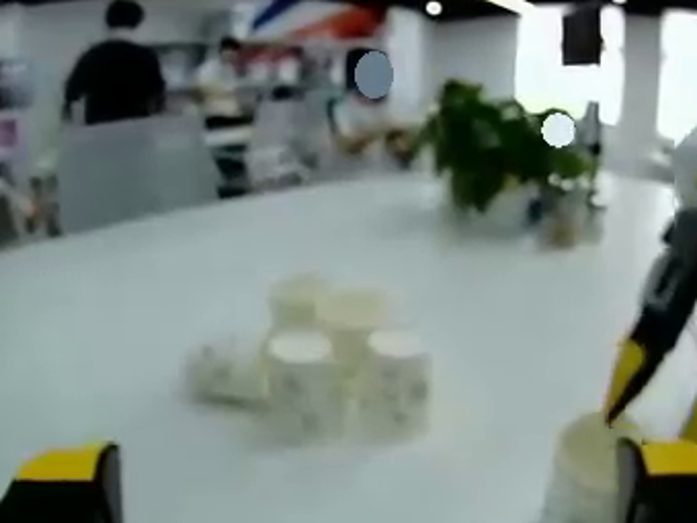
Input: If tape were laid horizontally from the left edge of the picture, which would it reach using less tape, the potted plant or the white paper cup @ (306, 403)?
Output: the white paper cup
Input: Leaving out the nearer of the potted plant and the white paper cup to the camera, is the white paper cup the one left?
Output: no
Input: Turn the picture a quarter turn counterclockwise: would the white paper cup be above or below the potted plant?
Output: below
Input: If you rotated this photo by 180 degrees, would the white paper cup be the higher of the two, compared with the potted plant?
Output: yes
